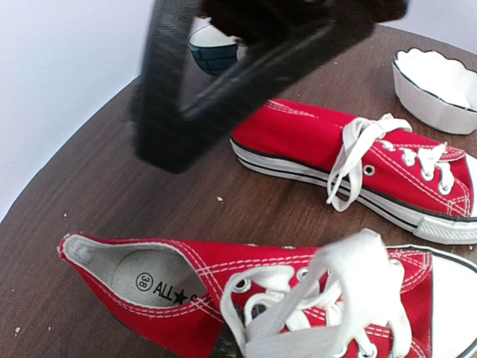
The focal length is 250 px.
Determine where the shoe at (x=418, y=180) lies with respect to the gripper's fingertips, reporting x, y, z in inches with camera axes x right, y down, z forward.
(4.3, -2.2, 1.6)
Report x, y, z in inches for the insole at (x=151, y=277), relative to the camera, with axes x right, y down, z forward.
(-2.5, 2.4, 6.0)
